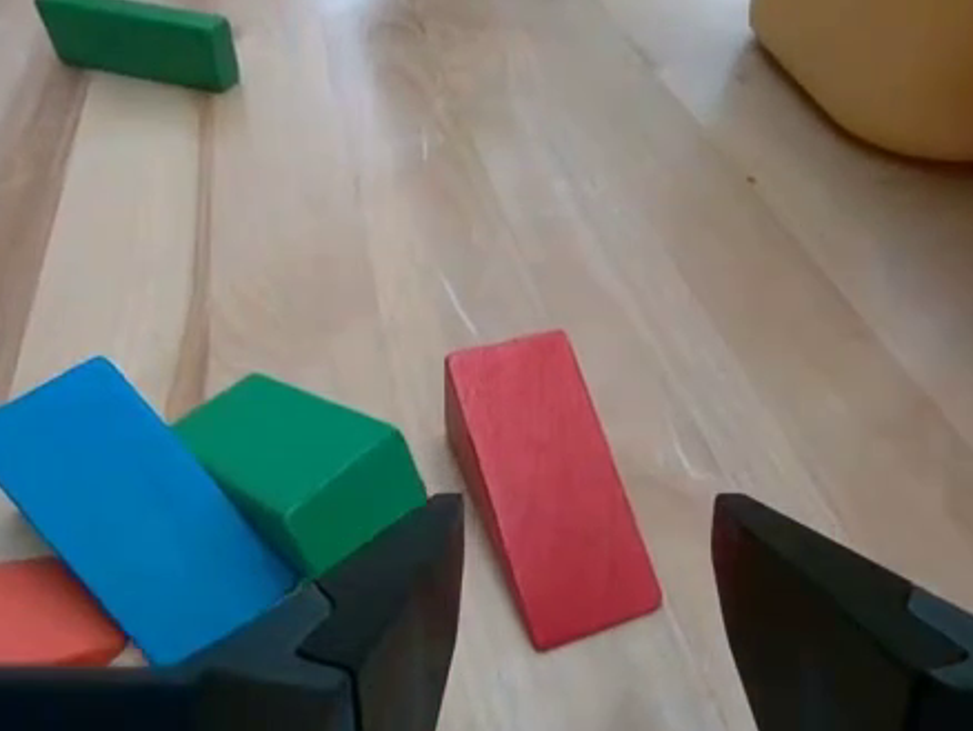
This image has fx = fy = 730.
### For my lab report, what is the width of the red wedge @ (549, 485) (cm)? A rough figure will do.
It's about 3 centimetres across.

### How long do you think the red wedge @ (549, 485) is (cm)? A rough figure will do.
Looks like 6 centimetres.

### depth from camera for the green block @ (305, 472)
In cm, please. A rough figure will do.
The green block @ (305, 472) sits about 14 centimetres away.

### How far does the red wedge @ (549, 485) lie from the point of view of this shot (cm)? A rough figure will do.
That's 15 centimetres.

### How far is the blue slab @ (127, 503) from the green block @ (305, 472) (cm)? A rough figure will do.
My estimate is 3 centimetres.

